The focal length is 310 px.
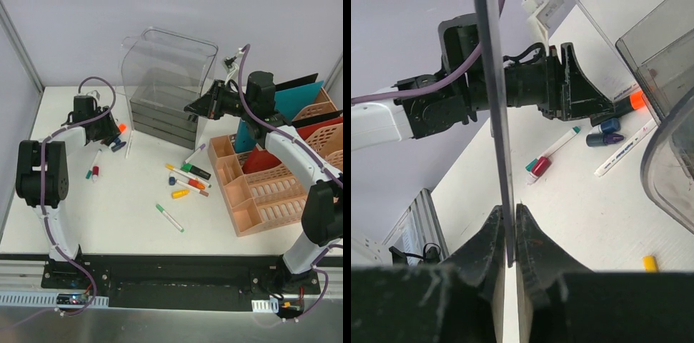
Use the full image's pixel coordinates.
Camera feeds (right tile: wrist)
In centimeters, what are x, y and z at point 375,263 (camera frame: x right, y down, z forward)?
(-25.0, 15.6, 51.4)

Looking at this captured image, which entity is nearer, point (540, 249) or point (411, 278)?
point (411, 278)

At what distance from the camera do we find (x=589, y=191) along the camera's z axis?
479 millimetres

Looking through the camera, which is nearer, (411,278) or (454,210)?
(411,278)

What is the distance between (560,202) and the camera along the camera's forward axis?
0.508m

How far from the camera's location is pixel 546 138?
0.593m

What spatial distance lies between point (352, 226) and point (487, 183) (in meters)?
0.273

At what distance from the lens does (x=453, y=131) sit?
2.643 feet

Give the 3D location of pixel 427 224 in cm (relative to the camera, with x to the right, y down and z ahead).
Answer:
(-23.6, 13.1, 76.0)

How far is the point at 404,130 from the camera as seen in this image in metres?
0.384

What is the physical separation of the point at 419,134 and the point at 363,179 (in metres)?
0.492

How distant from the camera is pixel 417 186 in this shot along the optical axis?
85.8 centimetres

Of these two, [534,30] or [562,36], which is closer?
[534,30]

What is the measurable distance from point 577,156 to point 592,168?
39mm

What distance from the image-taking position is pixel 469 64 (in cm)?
36.6

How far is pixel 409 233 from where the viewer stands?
0.807 meters

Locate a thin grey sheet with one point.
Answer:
(494, 108)

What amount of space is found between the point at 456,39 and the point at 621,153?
279 mm
